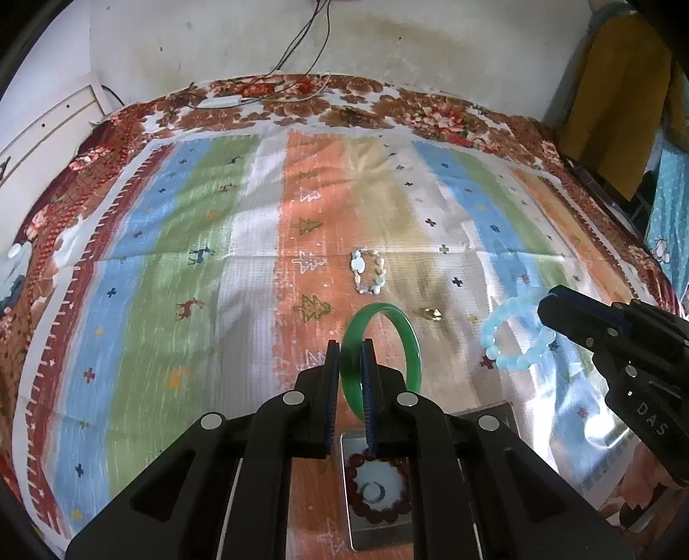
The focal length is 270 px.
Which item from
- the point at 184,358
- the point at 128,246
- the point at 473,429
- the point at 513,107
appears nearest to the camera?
the point at 473,429

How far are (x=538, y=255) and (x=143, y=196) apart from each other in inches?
29.49

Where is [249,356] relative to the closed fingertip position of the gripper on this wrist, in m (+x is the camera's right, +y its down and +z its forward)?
(-0.095, 0.035, 0.104)

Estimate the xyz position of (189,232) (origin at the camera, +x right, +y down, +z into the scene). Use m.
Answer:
(-0.225, -0.073, 0.320)

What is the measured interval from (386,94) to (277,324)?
33.63 inches

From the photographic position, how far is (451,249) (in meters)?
0.368

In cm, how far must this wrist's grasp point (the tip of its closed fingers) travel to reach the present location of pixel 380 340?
14.1

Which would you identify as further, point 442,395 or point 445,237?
point 445,237

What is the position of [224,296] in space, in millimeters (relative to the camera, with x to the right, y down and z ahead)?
(-139, 13, 271)

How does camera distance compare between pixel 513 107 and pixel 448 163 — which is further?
pixel 513 107

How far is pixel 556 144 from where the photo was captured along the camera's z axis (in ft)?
2.558

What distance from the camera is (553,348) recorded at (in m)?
0.290

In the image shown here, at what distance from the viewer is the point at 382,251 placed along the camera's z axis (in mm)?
346

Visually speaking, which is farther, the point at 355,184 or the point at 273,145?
the point at 273,145

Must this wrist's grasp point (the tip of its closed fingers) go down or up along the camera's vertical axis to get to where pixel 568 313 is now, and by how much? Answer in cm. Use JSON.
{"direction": "up", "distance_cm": 1.9}

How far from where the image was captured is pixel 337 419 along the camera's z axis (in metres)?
0.213

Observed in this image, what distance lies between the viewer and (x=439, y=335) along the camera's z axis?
282 millimetres

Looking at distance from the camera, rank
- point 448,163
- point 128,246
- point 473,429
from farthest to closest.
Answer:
point 448,163
point 128,246
point 473,429

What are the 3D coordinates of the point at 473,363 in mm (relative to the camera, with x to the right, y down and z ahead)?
(140, 89, 265)

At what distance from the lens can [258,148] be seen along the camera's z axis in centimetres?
47.8

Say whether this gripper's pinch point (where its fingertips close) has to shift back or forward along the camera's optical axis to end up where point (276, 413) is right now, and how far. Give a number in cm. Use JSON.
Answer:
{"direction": "back", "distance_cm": 6.0}

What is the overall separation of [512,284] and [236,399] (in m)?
0.390

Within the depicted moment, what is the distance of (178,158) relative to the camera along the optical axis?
44.5 centimetres

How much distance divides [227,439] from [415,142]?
2.353 ft

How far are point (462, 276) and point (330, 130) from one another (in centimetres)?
48.5

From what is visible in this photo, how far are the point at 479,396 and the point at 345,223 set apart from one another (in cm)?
28.5

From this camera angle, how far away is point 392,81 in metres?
0.775
